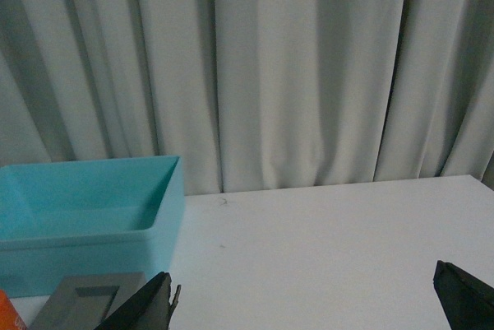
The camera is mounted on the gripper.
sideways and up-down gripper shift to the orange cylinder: left: 283 millimeters, then down: 227 millimeters
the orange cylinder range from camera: 358 millimeters
